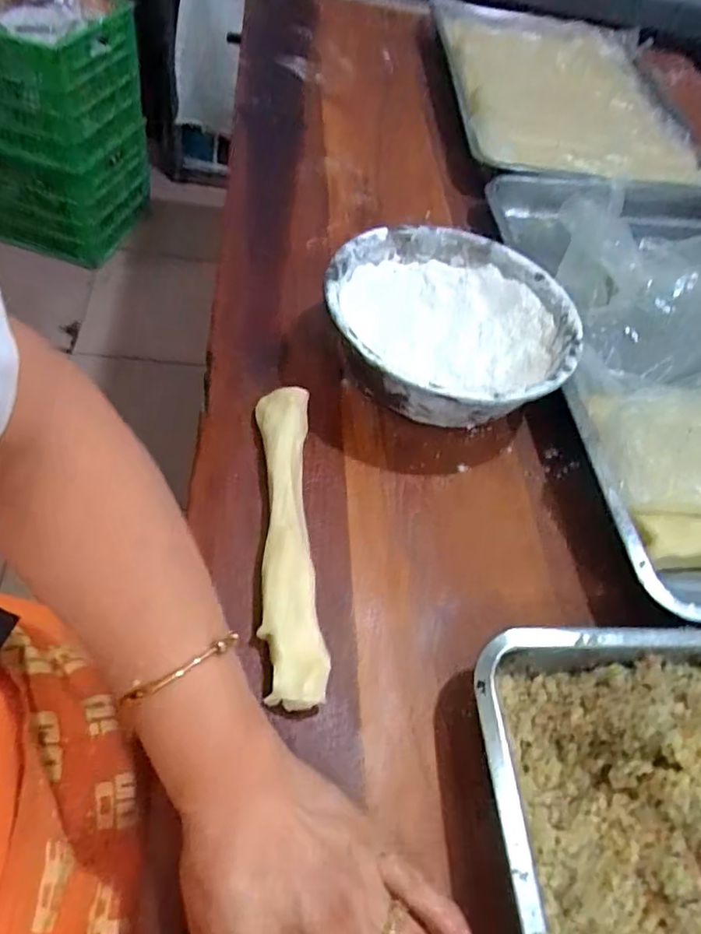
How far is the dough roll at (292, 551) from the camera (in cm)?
45.0
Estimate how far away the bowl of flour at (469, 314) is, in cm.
55.2
